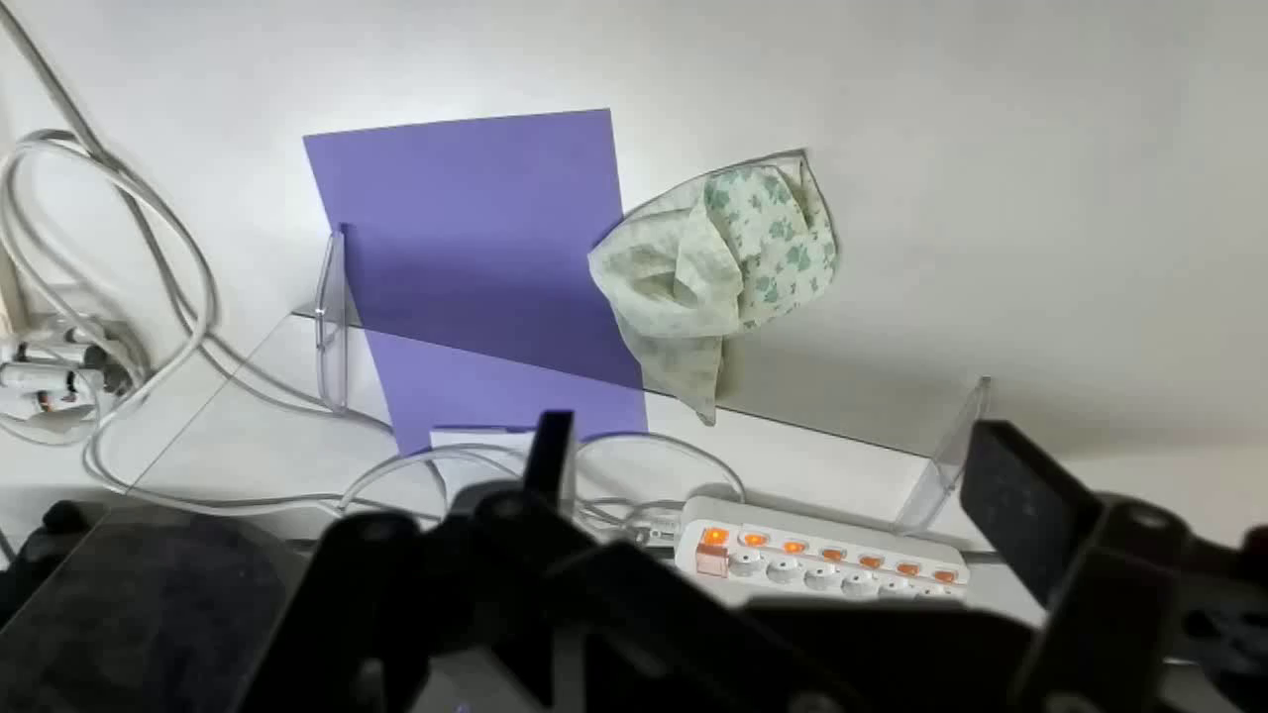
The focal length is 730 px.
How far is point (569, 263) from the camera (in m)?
0.65
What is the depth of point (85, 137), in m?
0.61
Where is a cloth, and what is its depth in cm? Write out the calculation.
Pixel: (715, 258)
Edge pixels: (624, 340), (833, 235)
Span in pixels = √((833 − 624)² + (340 − 235)²) = 234 px
Physical span ≈ 20.5 cm
Distance = focal length × physical span ÷ span in pixels = 730 × 20.5 ÷ 234 = 64.0 cm
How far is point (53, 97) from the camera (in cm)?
58.9
